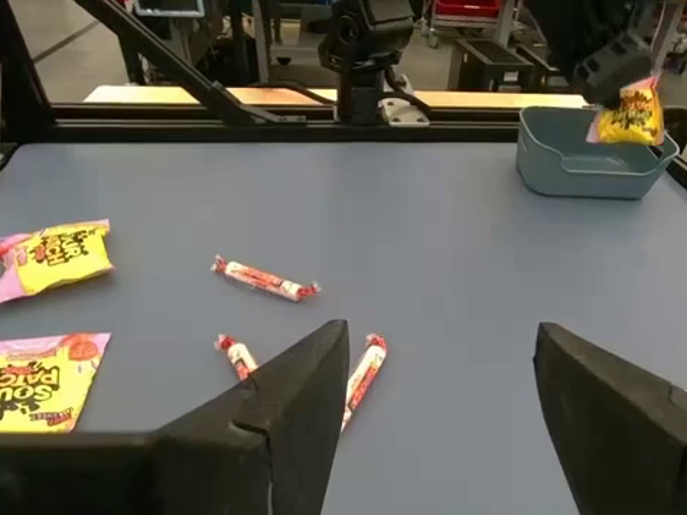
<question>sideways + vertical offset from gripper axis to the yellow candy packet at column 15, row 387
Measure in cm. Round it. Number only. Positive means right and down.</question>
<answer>[-23, 10]</answer>
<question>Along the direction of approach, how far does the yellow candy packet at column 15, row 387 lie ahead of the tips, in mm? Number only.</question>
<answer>121</answer>
